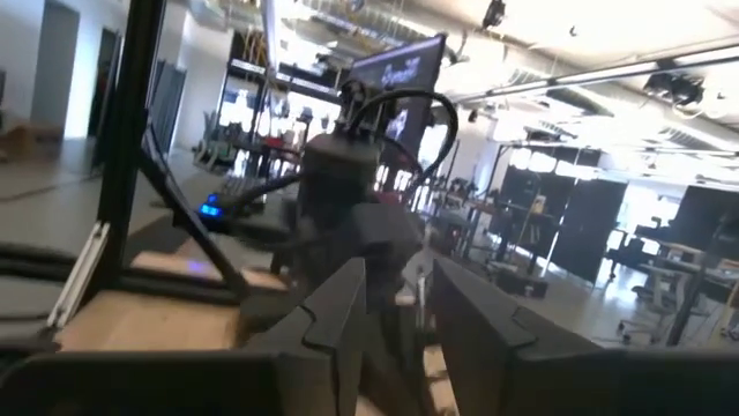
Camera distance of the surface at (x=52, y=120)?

Close to 4.03m.

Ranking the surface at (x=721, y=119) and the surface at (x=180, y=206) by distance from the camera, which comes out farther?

The surface at (x=721, y=119), by depth.

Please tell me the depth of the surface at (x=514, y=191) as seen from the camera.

About 4.82m.

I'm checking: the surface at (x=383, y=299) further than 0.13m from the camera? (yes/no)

yes

